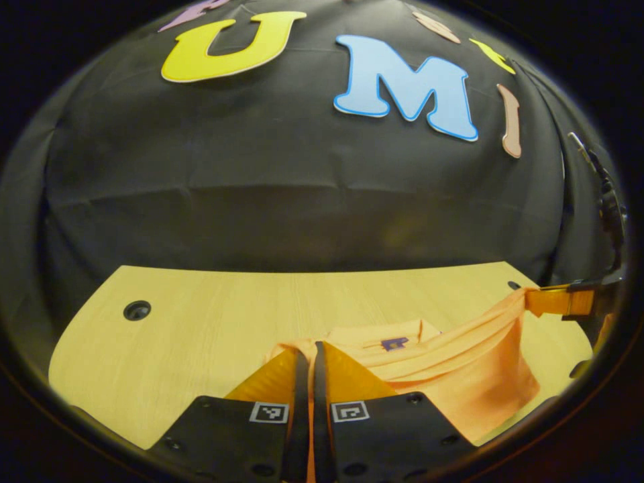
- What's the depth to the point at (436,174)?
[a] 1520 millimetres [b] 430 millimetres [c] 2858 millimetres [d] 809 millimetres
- [b] 430 millimetres
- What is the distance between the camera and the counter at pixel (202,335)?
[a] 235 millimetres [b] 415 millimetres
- [a] 235 millimetres
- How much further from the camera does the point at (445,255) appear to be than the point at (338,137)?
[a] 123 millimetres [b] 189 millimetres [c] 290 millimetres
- [a] 123 millimetres
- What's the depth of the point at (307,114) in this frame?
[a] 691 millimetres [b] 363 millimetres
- [b] 363 millimetres
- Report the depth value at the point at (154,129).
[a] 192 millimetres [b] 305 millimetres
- [b] 305 millimetres
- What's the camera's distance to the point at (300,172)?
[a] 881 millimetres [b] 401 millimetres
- [b] 401 millimetres
